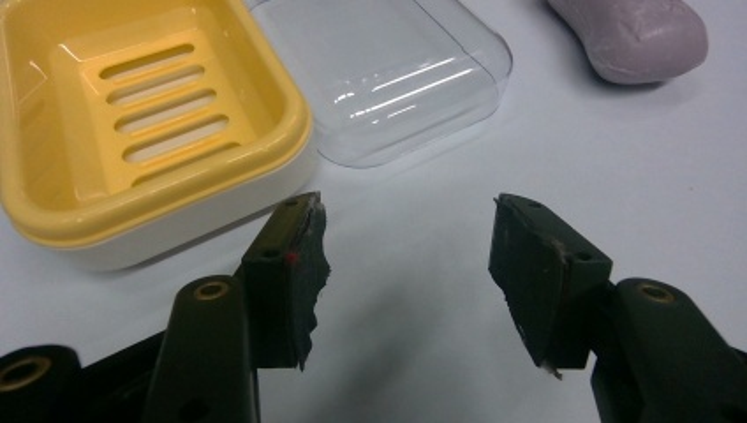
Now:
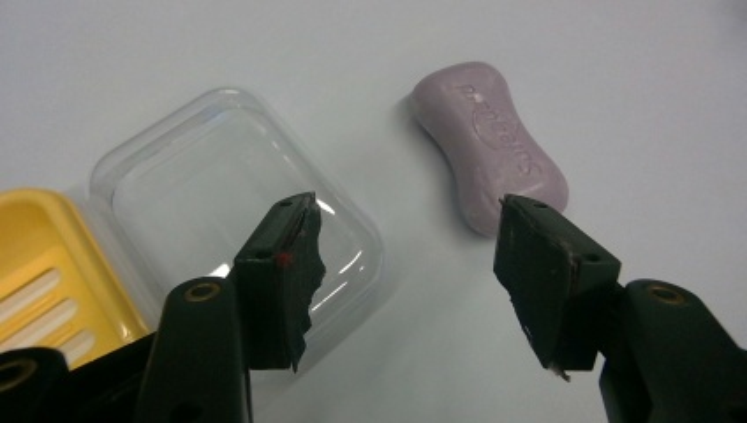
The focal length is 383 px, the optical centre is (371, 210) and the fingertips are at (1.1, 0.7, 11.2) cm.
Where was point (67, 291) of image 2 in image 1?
[211, 83]
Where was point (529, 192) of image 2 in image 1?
[665, 33]
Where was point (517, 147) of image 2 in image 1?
out of view
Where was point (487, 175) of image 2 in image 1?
[625, 8]
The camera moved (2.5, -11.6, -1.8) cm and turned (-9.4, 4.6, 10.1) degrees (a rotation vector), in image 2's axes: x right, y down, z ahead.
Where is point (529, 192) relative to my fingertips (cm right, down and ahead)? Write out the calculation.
Match in image 1: (665, 33)
Lens distortion: small
With the camera's turn undone = (665, 33) rotated by (9.4, -4.6, -10.1) degrees = (604, -88)
Disparity in y = -88 − 192 = -280 px
Pixels from centre = -88 − 210 = -298 px
Depth = (focal length × move down − pixels from centre × move ahead) ÷ disparity = (383 × (-11.6) − (-298) × (-1.8)) ÷ (-280) = (-4442.8 − 536.4) ÷ (-280) = -4979.2 ÷ (-280) = 17.8 cm
Right of the camera = (x − centre x) × depth ÷ focal length = (529 − 371) × 17.8 ÷ 383 = 7.3 cm
Down from the camera = (y − centre y) × depth ÷ focal length = (192 − 210) × 17.8 ÷ 383 = -0.8 cm
Offset = (right, down, depth) − fingertips = (7.3, -0.8, 17.8) − (1.1, 0.7, 11.2) = (6.2, -1.5, 6.6) cm
Would the fingertips close on that exact spot? no
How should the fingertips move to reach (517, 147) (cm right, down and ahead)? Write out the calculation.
Match in image 1: out of view, so can't triangulate
Depth ≈ 17.4 cm
Right of the camera = (x − centre x) × depth ÷ focal length = (517 − 371) × 17.4 ÷ 383 = 6.6 cm
Down from the camera = (y − centre y) × depth ÷ focal length = (147 − 210) × 17.4 ÷ 383 = -2.9 cm
Offset = (right, down, depth) − fingertips = (6.6, -2.9, 17.4) − (1.1, 0.7, 11.2) = (5.5, -3.6, 6.2) cm
Would the fingertips close on that exact spot? no
